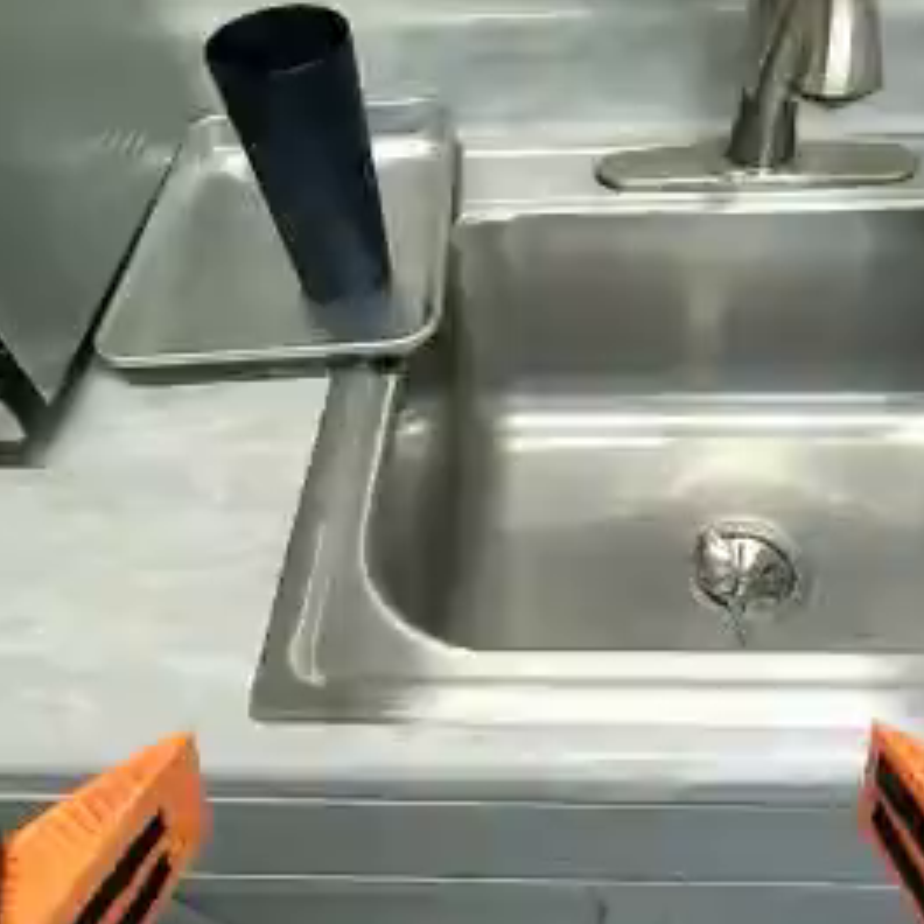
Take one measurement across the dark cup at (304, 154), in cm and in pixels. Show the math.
Actual size ≈ 7.4 cm
Edges: (254, 167), (370, 138)
Apparent size = √((370 - 254)² + (167 - 138)²) = 120 px
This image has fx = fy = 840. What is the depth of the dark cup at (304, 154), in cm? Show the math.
Distance from the camera = focal length × actual size / apparent size = 840 × 7.4 / 120 = 51.8 cm
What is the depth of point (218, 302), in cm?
62.3
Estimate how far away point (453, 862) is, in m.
0.51
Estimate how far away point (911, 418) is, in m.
0.80
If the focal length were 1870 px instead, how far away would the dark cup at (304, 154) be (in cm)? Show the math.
Distance from the camera = focal length × actual size / apparent size = 1870 × 7.4 / 120 = 115.3 cm
